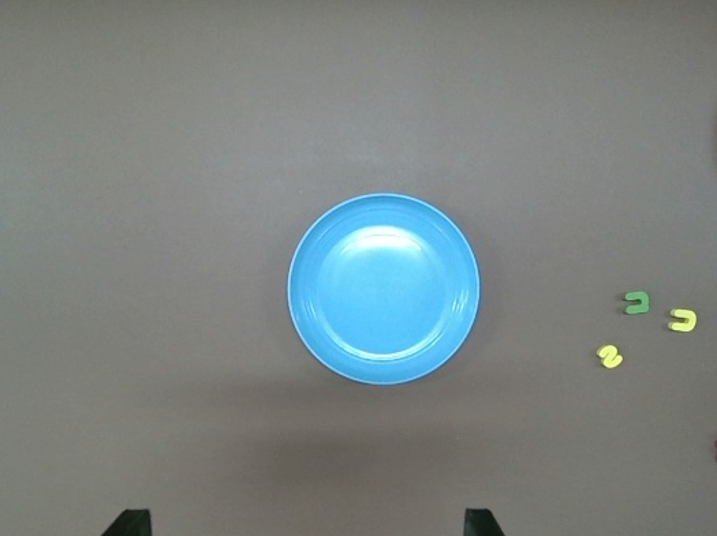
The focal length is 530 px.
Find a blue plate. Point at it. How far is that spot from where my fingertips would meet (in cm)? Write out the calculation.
Where the fingertips would meet: at (309, 520), depth ≈ 16.4 cm
Blue plate: at (383, 281), depth ≈ 56.4 cm
Forward = object depth − fingertip depth = 56.4 − 16.4 = 40.0 cm
Right of the fingertips ≈ 5.3 cm
Down from the fingertips ≈ -10.4 cm
Total distance = √(forward² + right² + down²) = √(40.0² + 5.3² + (-10.4)²) = 41.7 cm
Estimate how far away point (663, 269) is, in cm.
56.0
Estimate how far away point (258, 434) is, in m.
0.59
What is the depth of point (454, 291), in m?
0.56
